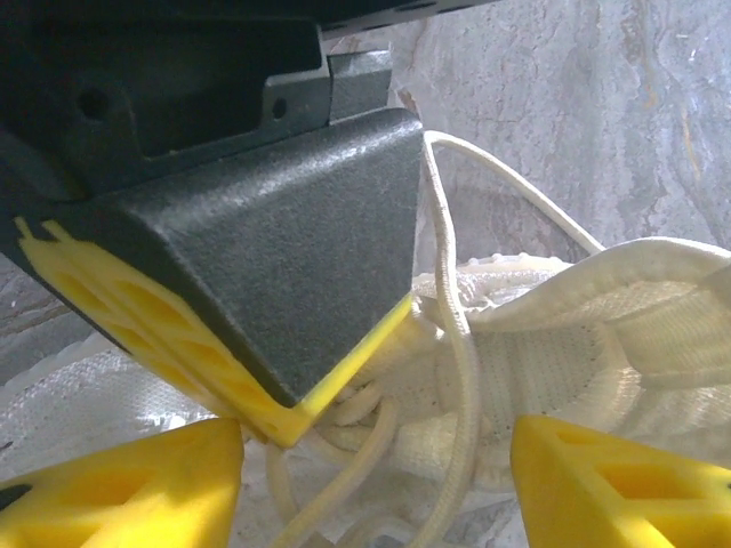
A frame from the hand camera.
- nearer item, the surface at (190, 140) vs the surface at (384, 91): The surface at (190, 140).
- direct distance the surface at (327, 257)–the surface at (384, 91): 0.038 metres.
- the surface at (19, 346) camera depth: 0.160 metres.
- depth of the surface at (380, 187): 0.075 metres.
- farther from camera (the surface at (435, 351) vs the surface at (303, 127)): The surface at (435, 351).
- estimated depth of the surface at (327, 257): 0.065 metres.
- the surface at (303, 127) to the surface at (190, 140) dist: 0.020 metres.
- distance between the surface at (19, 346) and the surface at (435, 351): 0.154 metres.
